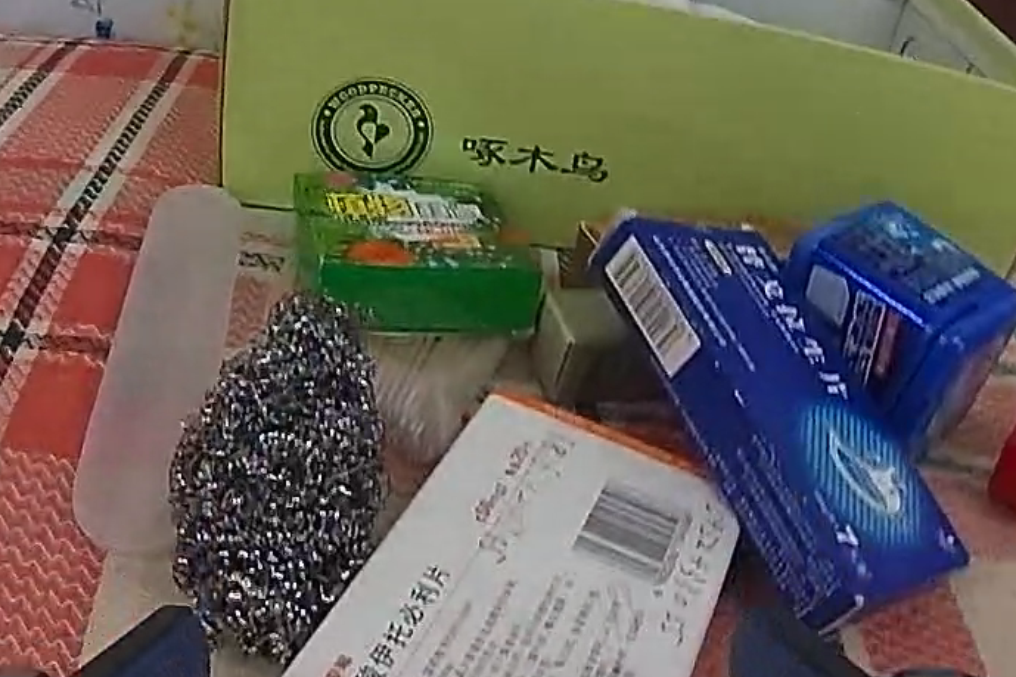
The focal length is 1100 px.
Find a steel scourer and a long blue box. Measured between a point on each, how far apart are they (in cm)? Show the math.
Steel scourer: pixel (277, 480), depth ≈ 20.3 cm
Long blue box: pixel (764, 406), depth ≈ 23.5 cm
Offset in the image plane ≈ 10.1 cm
Depth offset = 23.5 - 20.3 = 3.2 cm
Straight-line distance = sqrt(offset in the image plane^2 + depth offset^2) = sqrt(10.1^2 + 3.2^2) = 10.6 cm
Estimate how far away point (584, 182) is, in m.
0.334
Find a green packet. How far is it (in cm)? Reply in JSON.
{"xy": [418, 251], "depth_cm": 28.1}
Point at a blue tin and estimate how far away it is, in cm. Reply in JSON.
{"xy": [904, 303], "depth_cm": 26.5}
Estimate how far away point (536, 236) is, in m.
0.346
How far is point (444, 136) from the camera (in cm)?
32.4
